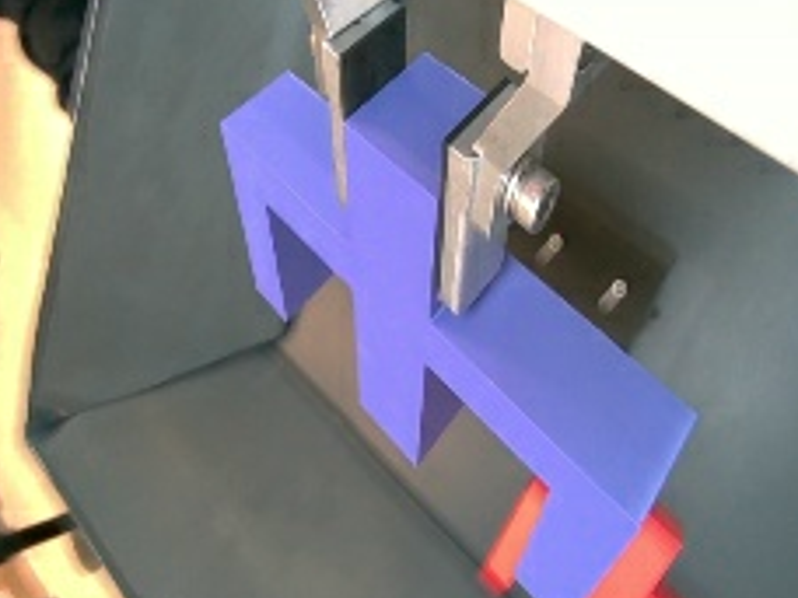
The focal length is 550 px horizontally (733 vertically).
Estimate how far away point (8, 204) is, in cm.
215.3
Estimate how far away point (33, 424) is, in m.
0.518
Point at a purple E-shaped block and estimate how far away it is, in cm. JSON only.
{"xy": [607, 438], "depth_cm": 13.1}
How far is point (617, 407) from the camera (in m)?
0.136
